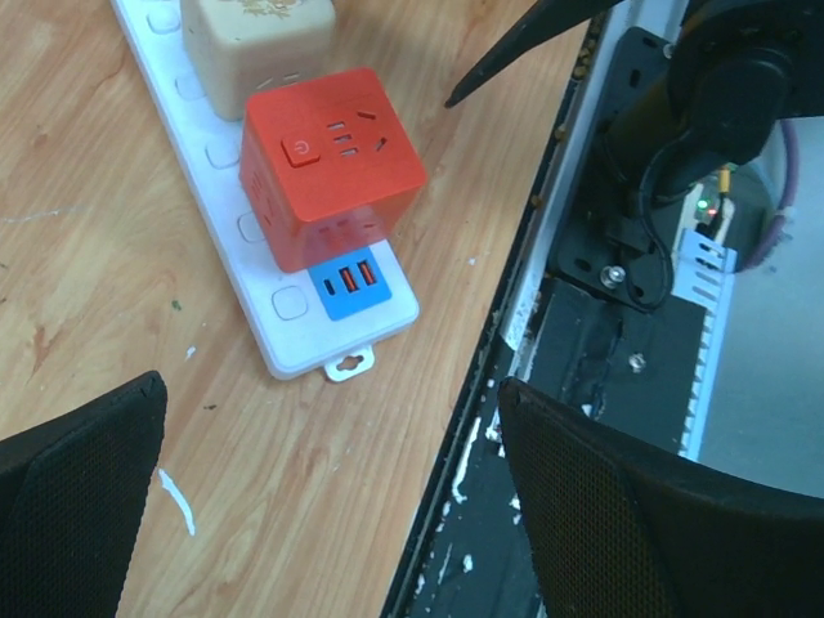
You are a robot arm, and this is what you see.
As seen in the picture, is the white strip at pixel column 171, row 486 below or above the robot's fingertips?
Below.
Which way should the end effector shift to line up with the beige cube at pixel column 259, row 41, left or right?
Left.
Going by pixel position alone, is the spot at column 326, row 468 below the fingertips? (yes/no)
Yes.
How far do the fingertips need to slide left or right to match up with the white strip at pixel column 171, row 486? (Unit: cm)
7.6 centimeters to the left.
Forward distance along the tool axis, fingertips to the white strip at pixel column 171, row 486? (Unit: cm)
2.4 centimeters.
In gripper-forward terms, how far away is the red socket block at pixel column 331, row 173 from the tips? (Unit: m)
0.101 meters.
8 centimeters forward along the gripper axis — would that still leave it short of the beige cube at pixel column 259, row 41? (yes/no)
Yes.
